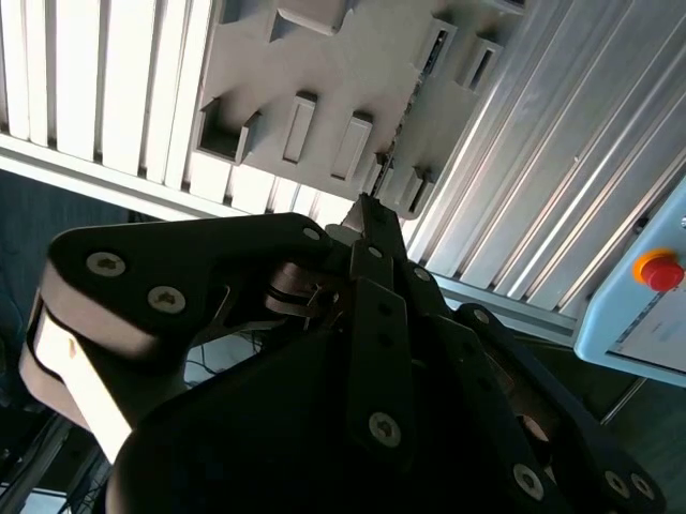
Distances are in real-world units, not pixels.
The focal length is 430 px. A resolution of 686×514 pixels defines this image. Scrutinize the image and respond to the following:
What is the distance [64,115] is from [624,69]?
457mm

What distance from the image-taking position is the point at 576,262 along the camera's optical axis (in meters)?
0.42

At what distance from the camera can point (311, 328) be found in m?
0.11

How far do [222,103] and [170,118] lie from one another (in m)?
0.05

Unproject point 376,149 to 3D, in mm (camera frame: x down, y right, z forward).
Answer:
(-88, 29, 358)

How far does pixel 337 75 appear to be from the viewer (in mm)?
328

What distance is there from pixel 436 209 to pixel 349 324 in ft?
1.05

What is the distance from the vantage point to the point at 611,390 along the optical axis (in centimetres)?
157.0

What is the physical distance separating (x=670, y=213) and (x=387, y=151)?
0.793 ft

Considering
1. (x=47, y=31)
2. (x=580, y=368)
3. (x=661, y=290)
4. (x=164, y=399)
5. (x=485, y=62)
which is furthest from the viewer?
(x=580, y=368)

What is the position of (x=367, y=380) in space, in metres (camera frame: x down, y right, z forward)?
(0.023, 0.005, 0.076)

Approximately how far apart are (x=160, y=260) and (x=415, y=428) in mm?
57

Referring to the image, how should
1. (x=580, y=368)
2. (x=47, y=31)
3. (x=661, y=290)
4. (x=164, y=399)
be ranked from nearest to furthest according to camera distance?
(x=164, y=399) → (x=47, y=31) → (x=661, y=290) → (x=580, y=368)

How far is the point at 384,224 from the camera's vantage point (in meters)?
0.15

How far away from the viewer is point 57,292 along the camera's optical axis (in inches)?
2.84

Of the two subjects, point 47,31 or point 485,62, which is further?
point 47,31

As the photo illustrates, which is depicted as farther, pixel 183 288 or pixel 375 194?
pixel 375 194

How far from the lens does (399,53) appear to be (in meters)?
0.32

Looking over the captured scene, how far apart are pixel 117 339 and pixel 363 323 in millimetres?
47

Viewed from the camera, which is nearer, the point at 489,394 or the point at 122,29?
the point at 489,394

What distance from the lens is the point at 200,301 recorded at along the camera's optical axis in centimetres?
7.9

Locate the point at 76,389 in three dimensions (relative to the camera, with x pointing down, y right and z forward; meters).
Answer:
(0.025, -0.048, 0.077)

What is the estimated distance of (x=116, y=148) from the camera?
1.228ft
